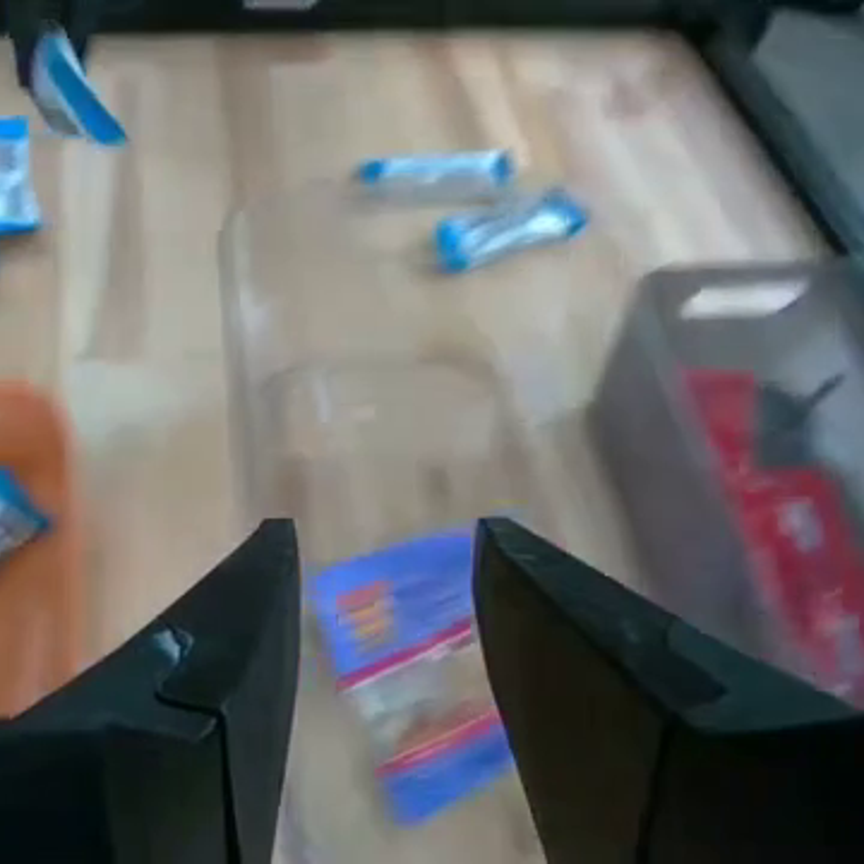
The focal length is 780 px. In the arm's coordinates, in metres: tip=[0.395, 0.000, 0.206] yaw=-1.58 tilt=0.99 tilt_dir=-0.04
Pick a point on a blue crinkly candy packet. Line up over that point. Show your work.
Blue crinkly candy packet: pixel (392, 601)
Going straight down, the gripper lands at: (334, 823)
Offset right in the image: about 0.021 m
Offset up in the image: about 0.077 m
Image right, in the arm's axes = (cos(yaw), sin(yaw)) = (cos(-1.58), sin(-1.58)) = (-0.009, -1.000)
Image up, in the arm's axes = (-sin(yaw), cos(yaw)) = (1.000, -0.009)
Move = offset right * image right + offset up * image up = 0.021 * (-0.009, -1.000) + 0.077 * (1.000, -0.009) = (0.077, -0.022) m
Target = tip + move = (0.395, 0.000) + (0.077, -0.022) = (0.472, -0.022) m
Length of the move = sqrt(0.077^2 + (-0.022)^2) = 0.080 m
Lined up already (within 0.02 m)? 0.080 >= 0.02, so no
